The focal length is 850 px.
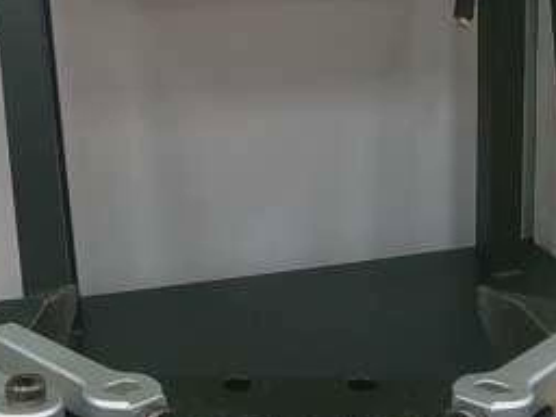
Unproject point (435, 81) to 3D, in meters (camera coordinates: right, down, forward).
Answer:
(0.204, -0.167, 1.106)

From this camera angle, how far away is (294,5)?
1.024m

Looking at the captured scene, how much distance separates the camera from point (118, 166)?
40.61 inches

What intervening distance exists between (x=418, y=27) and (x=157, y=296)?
46.9 centimetres

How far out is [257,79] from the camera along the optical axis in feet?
3.420

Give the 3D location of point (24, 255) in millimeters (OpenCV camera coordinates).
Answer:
(-218, 39, 729)

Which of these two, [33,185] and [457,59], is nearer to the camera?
[33,185]

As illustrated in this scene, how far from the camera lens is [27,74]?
70.5cm

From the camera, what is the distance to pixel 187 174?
1.059 m

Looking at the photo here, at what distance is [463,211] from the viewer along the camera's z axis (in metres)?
1.178

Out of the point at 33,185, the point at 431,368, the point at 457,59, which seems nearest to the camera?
the point at 33,185

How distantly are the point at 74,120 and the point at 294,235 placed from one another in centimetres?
32.2

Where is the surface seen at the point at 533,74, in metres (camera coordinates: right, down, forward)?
(0.314, -0.166, 1.049)

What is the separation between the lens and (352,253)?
3.780ft

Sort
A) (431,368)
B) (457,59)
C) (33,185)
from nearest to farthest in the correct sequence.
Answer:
(33,185) → (431,368) → (457,59)

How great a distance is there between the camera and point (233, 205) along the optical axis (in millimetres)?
1087

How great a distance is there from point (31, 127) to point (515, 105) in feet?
1.817

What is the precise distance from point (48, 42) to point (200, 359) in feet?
1.202

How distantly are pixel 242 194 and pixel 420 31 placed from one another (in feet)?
1.013

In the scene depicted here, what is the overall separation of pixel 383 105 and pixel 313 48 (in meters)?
0.122

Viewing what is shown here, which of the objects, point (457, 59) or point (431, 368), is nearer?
point (431, 368)

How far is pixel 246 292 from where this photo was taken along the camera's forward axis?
40.87 inches
